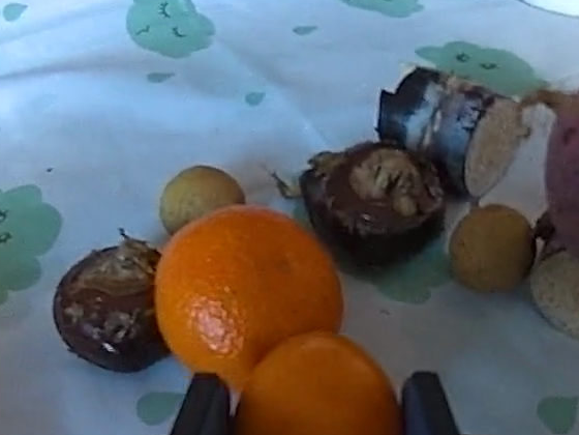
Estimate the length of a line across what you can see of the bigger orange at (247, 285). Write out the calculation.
True size: about 4.4 cm
Edge pixels: (162, 336), (319, 243)
Apparent size = sqrt((319 - 162)^2 + (336 - 243)^2) = 182 px
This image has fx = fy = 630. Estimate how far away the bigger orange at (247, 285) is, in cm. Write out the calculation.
Distance = focal length * true size / apparent size = 630 * 4.4 / 182 = 15.2 cm
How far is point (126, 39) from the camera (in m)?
0.31
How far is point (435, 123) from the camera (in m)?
0.20
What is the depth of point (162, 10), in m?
0.33
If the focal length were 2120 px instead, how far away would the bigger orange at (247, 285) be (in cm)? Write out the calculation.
Distance = focal length * true size / apparent size = 2120 * 4.4 / 182 = 51.3 cm
